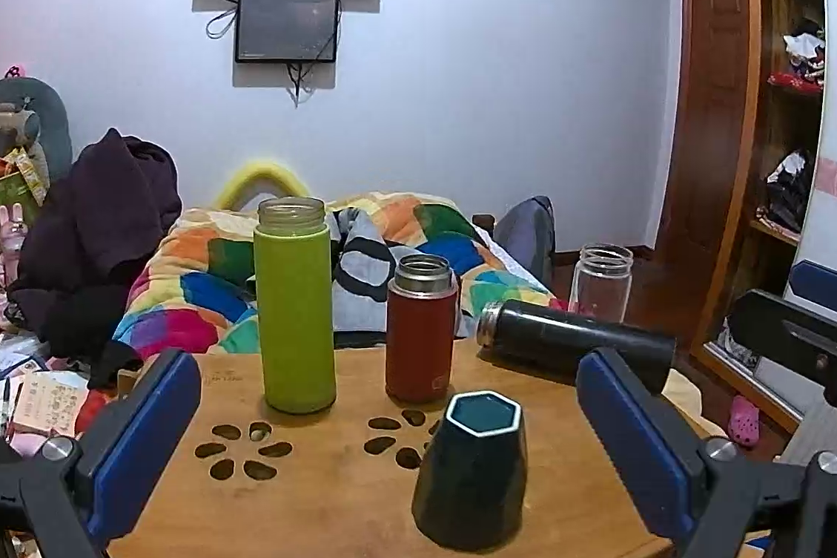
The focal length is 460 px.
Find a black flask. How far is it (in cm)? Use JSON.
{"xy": [576, 337], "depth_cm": 41.6}
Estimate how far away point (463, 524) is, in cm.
22.6
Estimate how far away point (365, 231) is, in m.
0.809
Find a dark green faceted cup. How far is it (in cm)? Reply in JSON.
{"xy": [470, 474], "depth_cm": 22.5}
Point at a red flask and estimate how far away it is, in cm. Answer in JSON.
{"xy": [422, 331], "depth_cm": 37.5}
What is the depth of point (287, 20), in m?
1.631
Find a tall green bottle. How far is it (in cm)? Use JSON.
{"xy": [296, 307], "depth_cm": 34.8}
